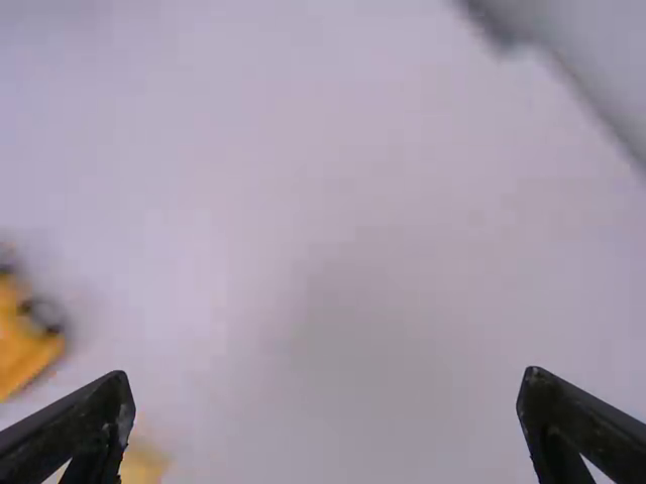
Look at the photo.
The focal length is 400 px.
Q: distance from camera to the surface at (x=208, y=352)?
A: The picture puts the surface at (x=208, y=352) at a depth of 25cm.
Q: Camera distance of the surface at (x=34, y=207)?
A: In this image, the depth of the surface at (x=34, y=207) is roughly 25cm.
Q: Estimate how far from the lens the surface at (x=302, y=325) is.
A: Looking through the camera, the surface at (x=302, y=325) is about 26cm away.
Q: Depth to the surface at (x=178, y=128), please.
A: In this image, the depth of the surface at (x=178, y=128) is roughly 27cm.
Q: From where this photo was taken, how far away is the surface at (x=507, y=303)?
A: The distance between the camera and the surface at (x=507, y=303) comes out to 27cm.
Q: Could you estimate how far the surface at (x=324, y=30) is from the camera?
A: The surface at (x=324, y=30) has a depth from the camera of 28cm.
